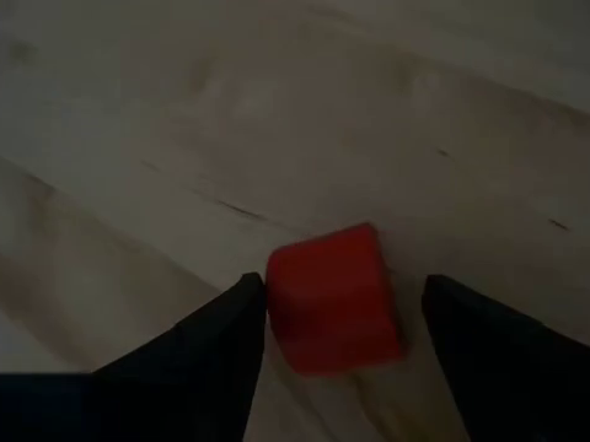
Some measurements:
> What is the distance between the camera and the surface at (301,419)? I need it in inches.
4 inches.
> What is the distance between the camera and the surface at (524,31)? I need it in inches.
4 inches.
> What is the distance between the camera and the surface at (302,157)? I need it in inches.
5 inches.
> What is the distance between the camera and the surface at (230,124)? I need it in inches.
5 inches.
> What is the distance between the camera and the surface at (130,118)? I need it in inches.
6 inches.
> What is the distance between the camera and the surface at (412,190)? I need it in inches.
4 inches.
